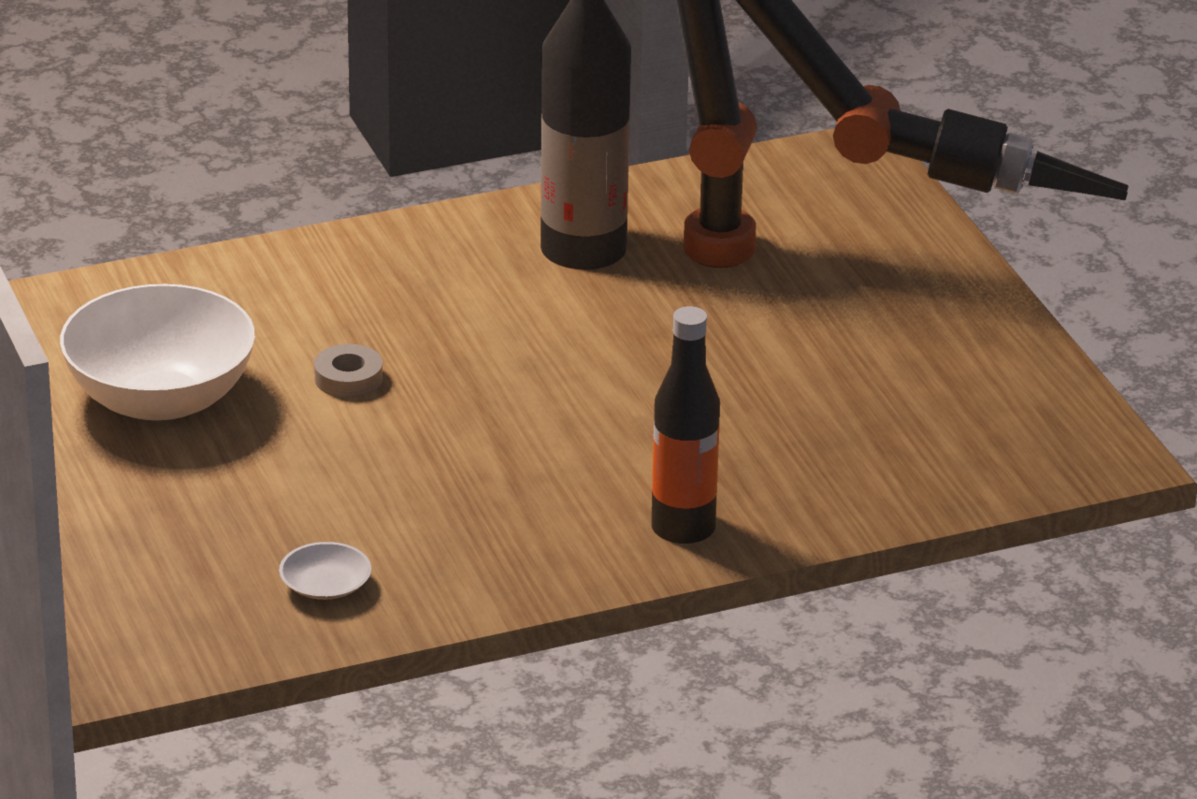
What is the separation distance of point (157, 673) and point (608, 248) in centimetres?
79.1

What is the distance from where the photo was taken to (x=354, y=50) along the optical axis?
21.079ft

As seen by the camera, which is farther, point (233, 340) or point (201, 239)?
point (201, 239)

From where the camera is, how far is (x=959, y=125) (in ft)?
14.13

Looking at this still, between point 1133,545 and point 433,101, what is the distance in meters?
1.30

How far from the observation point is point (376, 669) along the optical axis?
3.91 m

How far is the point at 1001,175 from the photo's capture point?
430.4cm

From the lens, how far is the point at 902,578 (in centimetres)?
558.7

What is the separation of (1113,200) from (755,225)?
1.99 meters

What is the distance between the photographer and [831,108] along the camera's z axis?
4.32 metres

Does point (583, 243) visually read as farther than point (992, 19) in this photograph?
No

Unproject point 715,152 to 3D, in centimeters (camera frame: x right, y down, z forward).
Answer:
(11.7, -24.6, 438.5)

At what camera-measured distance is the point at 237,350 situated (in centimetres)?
425.2

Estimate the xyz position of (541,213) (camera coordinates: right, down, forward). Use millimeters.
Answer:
(-57, -188, 4452)

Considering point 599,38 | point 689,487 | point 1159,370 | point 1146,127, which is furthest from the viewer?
point 1146,127

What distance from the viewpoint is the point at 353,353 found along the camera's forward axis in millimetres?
4282

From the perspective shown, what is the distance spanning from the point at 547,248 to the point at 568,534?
47.9 cm
